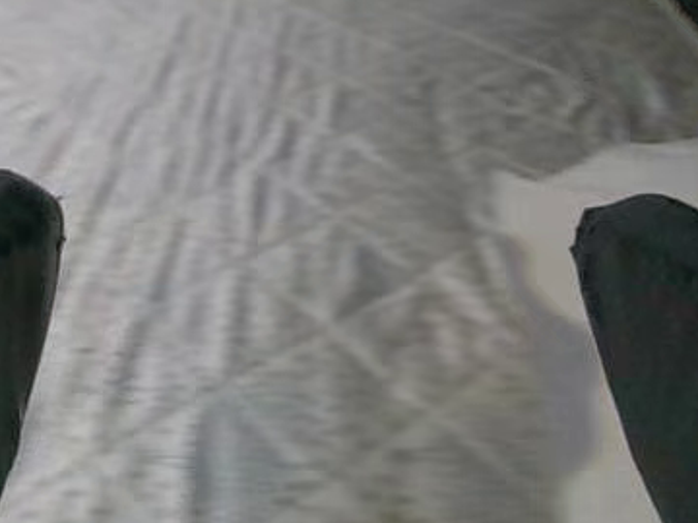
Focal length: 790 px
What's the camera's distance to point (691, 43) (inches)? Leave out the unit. 38
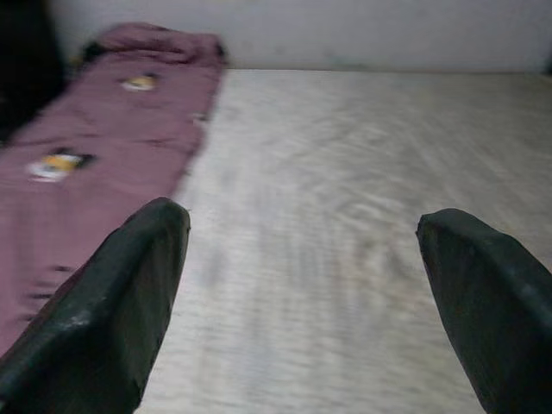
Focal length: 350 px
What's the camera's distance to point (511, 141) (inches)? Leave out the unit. 37
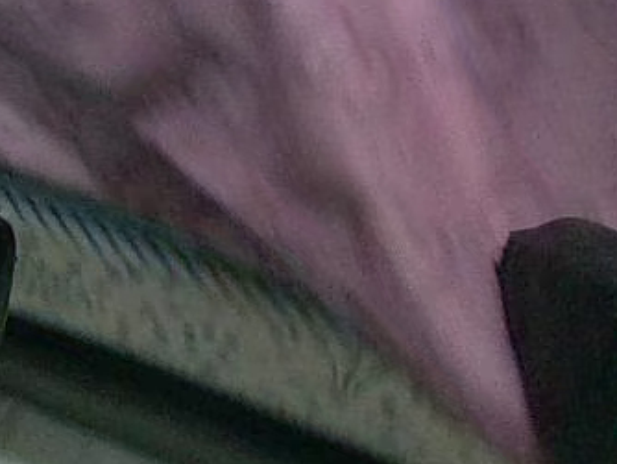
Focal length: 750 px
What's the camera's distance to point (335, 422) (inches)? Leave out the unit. 12
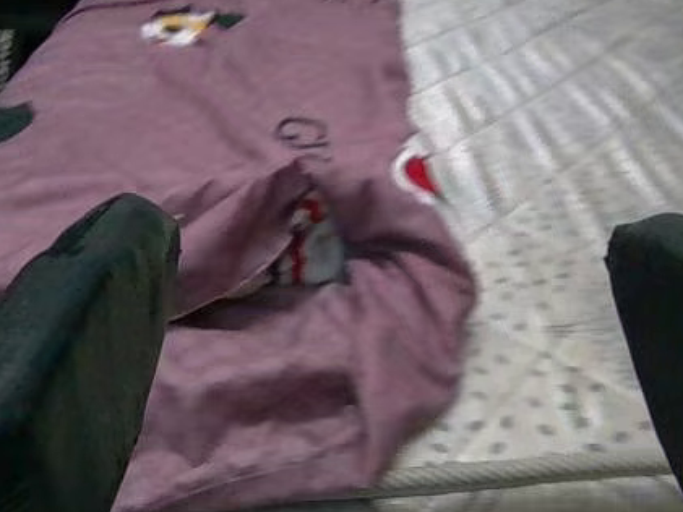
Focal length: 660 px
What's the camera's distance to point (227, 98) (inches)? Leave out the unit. 25
